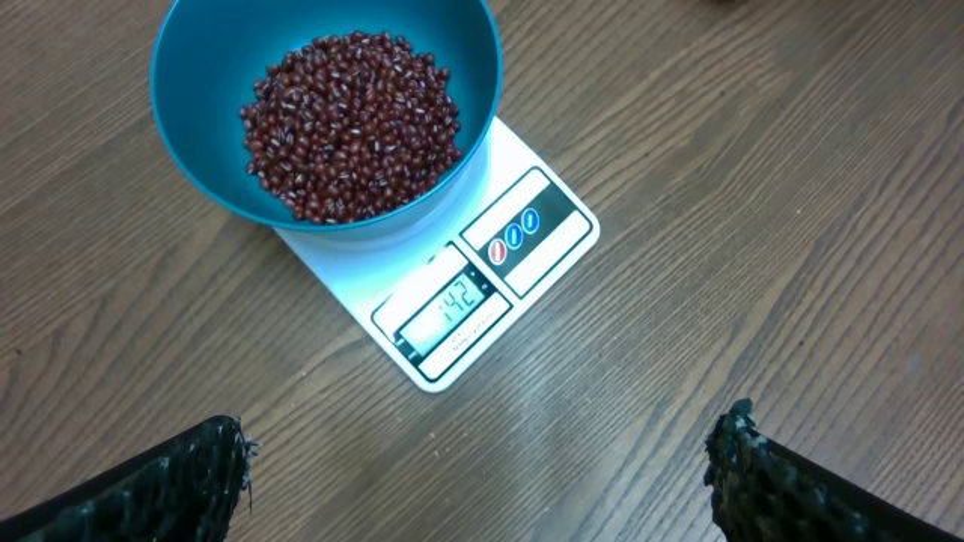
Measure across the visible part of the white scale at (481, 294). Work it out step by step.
Actual size ~ 15.1 cm
Opposite edges: (354, 317), (532, 152)
Size in the image = sqrt((532 - 354)**2 + (317 - 152)**2) = 243 px
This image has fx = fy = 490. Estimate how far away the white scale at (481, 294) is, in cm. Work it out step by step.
Distance = focal length * actual size / size in the image = 490 * 15.1 / 243 = 30.4 cm
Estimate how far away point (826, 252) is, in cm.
32.9
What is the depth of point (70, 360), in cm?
30.0
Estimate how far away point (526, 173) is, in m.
0.311
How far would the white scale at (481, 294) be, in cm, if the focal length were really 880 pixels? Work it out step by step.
Distance = focal length * actual size / size in the image = 880 * 15.1 / 243 = 54.7 cm
